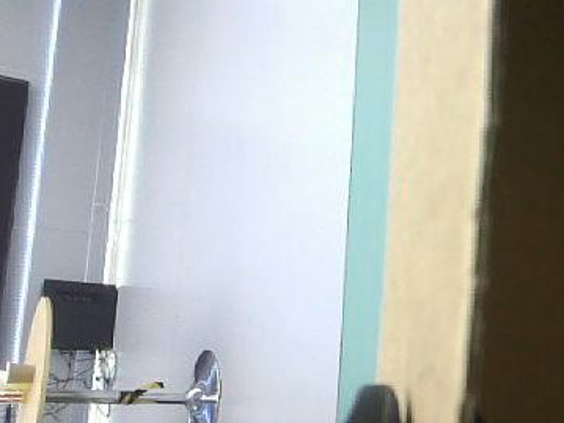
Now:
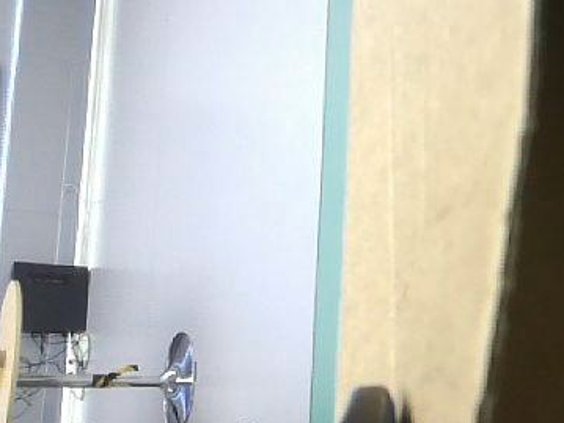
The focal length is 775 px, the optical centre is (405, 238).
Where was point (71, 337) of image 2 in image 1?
[99, 354]
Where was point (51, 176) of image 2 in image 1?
[81, 196]
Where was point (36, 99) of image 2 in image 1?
[69, 120]
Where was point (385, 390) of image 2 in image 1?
moved
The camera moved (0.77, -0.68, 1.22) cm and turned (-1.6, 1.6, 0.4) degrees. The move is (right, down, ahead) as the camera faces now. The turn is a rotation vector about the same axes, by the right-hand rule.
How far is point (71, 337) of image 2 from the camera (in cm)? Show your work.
In image 1: (99, 354)
Lens distortion: small
Without the rotation = (99, 354) rotated by (1.6, -1.6, -0.4) degrees = (76, 335)
Disparity in x = 76 - 71 = 5 px, too small to triangulate
Estimated depth: about 358.0 cm
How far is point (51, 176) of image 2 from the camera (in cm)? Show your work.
In image 1: (81, 196)
Lens distortion: small
Without the rotation = (81, 196) rotated by (1.6, -1.6, -0.4) degrees = (54, 176)
Disparity in x = 54 - 51 = 3 px, too small to triangulate
Estimated depth: about 364.2 cm
